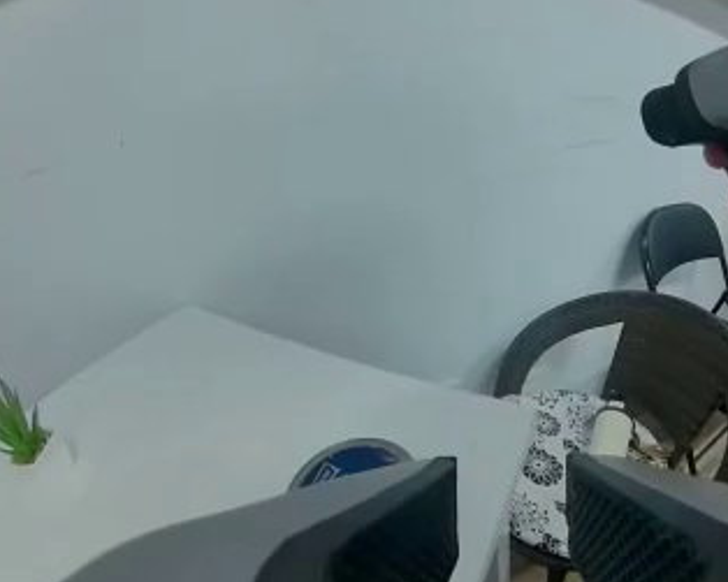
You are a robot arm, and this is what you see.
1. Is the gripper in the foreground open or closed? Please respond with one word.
Open
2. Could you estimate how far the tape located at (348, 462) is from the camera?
About 0.239 meters
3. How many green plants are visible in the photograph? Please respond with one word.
One
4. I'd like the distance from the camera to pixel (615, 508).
About 0.057 meters
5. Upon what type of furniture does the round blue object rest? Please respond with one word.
Table
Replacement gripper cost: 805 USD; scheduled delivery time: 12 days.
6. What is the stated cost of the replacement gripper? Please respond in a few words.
805 USD
